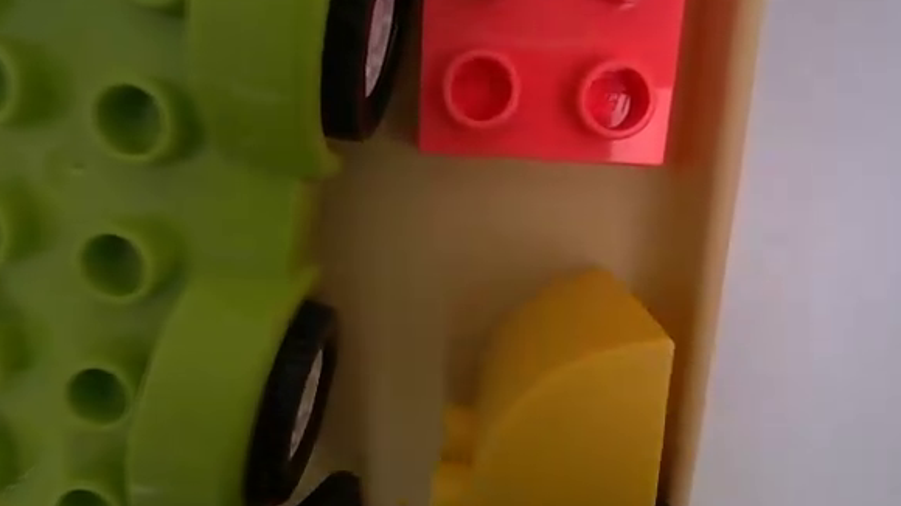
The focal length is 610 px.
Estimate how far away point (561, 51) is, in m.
0.071
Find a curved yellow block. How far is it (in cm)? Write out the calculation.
Position in the image: (573, 384)
Opposite edges: (474, 452), (658, 473)
Span in the image = √((658 - 474)² + (473 - 452)²) = 185 px
Real span ≈ 1.9 cm
Distance from the camera = focal length · real span / span in the image = 610 · 1.9 / 185 = 6.3 cm
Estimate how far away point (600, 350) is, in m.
0.061
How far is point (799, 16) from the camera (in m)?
0.082
